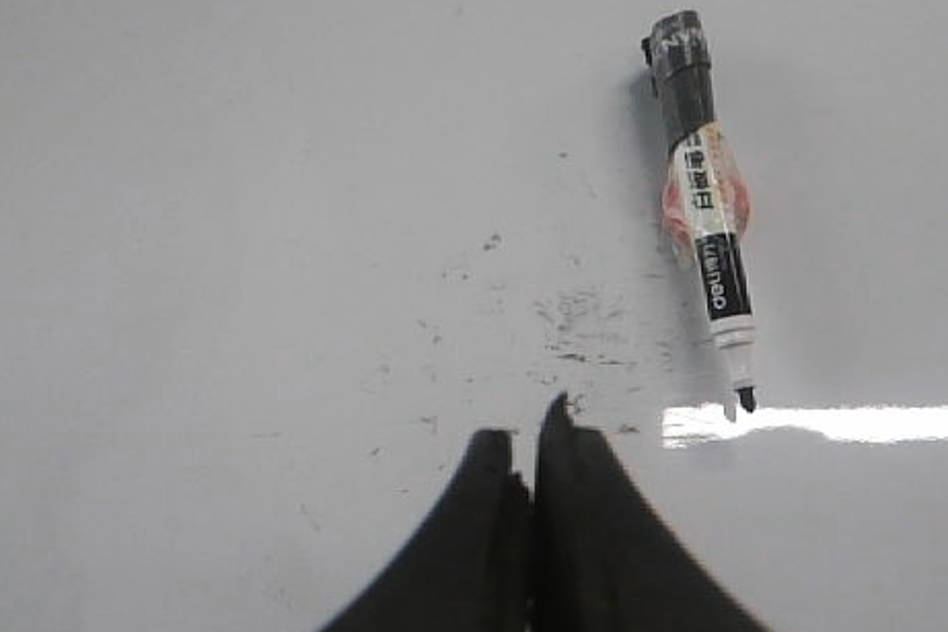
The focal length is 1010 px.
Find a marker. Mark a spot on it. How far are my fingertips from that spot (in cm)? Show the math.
Where the fingertips would meet: pixel (538, 564), depth ≈ 11.6 cm
Marker: pixel (708, 202), depth ≈ 33.6 cm
Ahead = object depth - fingertip depth = 33.6 - 11.6 = 22.0 cm
Right of the fingertips ≈ 5.6 cm
Down from the fingertips ≈ -5.7 cm
Total distance = √(ahead² + right² + down²) = √(22.0² + 5.6² + (-5.7)²) = 23.4 cm
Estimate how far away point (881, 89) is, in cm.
36.6
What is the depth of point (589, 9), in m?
0.377
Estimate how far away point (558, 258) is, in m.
0.361
